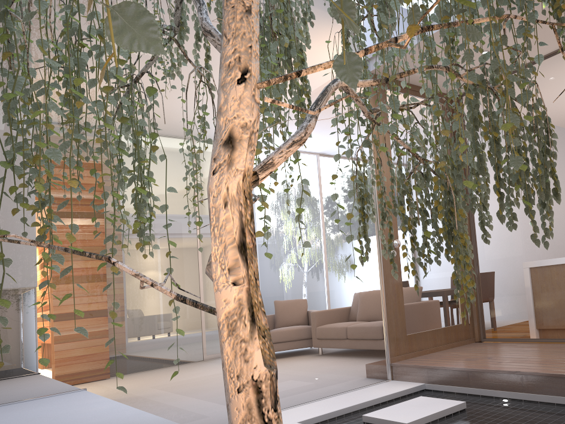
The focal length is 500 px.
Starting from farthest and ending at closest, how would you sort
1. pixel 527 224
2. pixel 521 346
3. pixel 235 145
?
pixel 527 224
pixel 521 346
pixel 235 145

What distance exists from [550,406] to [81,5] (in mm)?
2864

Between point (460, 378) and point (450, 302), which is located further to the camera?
point (450, 302)

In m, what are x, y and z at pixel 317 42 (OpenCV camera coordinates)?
(0.26, -1.34, 4.16)

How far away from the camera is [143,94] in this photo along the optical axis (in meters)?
3.43

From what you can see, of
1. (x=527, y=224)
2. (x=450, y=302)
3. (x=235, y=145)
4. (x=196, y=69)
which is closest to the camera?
(x=235, y=145)

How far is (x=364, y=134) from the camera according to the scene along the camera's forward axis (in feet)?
13.9

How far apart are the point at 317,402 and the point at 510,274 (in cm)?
205

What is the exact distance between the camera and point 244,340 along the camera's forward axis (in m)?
0.94

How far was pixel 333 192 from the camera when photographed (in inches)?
157

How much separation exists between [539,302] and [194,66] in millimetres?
3419

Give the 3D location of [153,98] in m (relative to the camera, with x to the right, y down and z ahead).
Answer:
(-0.43, -0.39, 1.95)

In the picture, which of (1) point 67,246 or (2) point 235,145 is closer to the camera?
(2) point 235,145

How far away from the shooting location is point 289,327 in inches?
142

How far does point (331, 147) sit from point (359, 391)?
1.89 meters

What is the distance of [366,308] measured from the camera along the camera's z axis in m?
3.94

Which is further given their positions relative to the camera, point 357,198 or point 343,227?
point 343,227

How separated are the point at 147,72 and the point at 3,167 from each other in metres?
0.49

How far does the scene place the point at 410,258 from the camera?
4265 millimetres

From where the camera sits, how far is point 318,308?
12.3 feet

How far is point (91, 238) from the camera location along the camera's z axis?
3.15 meters

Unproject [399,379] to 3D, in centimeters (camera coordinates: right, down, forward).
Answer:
(92, 134, 386)

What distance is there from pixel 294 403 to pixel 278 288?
2.64 feet
